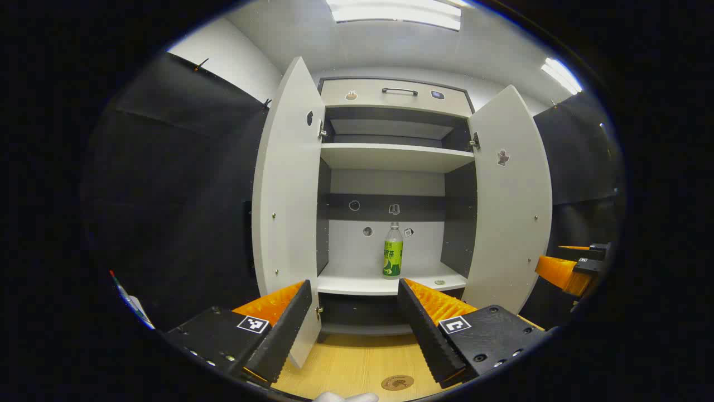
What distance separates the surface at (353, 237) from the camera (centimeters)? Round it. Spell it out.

Sixty-nine centimetres.

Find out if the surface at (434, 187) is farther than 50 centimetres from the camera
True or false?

True.

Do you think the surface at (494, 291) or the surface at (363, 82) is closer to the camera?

The surface at (494, 291).

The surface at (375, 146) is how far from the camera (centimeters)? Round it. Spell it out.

Forty-five centimetres.

